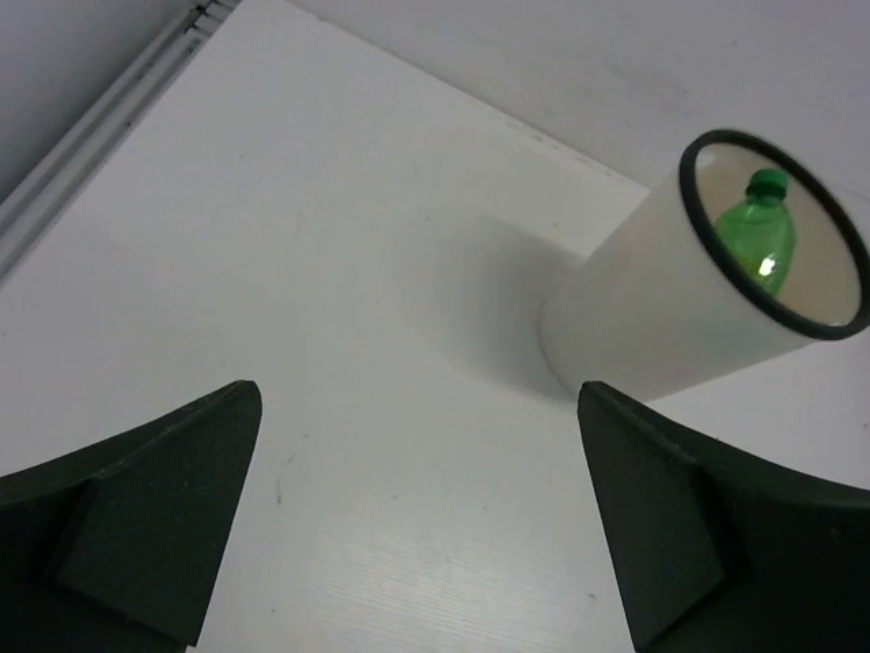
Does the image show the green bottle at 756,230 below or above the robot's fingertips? Above.
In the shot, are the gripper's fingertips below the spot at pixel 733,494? No.
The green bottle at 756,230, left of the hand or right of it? Right.
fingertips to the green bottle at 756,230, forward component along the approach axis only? 25.1 centimeters.
